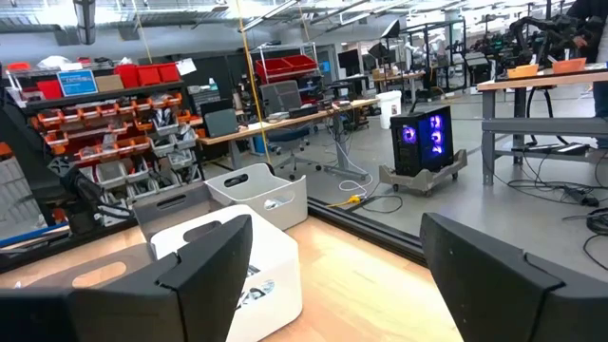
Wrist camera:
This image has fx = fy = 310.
To make the centring error on the computer tower seen at (423, 143) worse, should the camera be rotated right or left?
[A] right
[B] left
[B]

Because of the computer tower seen at (423, 143), which side of the frame is the safe lane, right or left?
[A] right
[B] left
[B]

